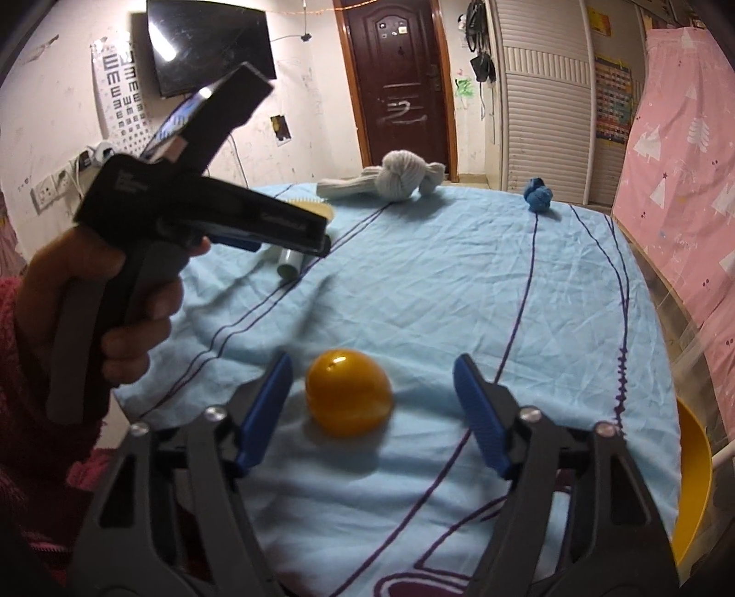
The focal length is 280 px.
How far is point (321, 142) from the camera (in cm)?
229.7
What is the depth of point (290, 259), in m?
0.217
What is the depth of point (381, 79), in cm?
202.0
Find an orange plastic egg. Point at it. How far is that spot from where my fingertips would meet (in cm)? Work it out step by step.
Where the fingertips would meet: pixel (374, 367), depth ≈ 12.9 cm
Orange plastic egg: pixel (348, 391), depth ≈ 10.7 cm
Forward = object depth - fingertip depth = 10.7 - 12.9 = -2.2 cm
Right of the fingertips ≈ -1.1 cm
Down from the fingertips ≈ 0.4 cm
Distance = sqrt(forward^2 + right^2 + down^2) = sqrt((-2.2)^2 + (-1.1)^2 + 0.4^2) = 2.5 cm
